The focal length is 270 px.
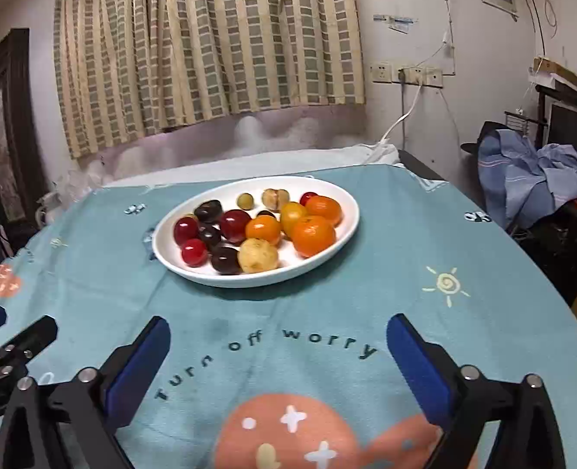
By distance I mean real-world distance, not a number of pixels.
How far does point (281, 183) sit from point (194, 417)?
1.144 feet

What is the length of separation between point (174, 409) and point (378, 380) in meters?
0.143

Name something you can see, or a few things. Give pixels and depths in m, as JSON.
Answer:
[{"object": "white oval ceramic plate", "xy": [329, 248], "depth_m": 0.241}]

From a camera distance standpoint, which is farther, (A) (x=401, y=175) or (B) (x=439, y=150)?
(B) (x=439, y=150)

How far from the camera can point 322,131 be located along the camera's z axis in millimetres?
1068

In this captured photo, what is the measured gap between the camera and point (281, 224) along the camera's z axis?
0.985 feet

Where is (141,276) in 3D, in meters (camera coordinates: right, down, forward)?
(-0.175, 0.050, 0.279)

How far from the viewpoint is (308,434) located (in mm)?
128

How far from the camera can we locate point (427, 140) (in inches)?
40.89

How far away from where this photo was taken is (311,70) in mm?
807

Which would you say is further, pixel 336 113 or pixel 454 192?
pixel 336 113

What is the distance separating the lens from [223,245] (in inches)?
12.48

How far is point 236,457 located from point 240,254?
0.583 ft

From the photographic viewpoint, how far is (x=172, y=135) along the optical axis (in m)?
1.075

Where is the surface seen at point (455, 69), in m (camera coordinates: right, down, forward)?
(0.762, -0.758, 0.859)

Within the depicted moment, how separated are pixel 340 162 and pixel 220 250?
37.3 cm

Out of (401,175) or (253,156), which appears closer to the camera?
(401,175)

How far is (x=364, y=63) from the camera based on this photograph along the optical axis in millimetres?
910
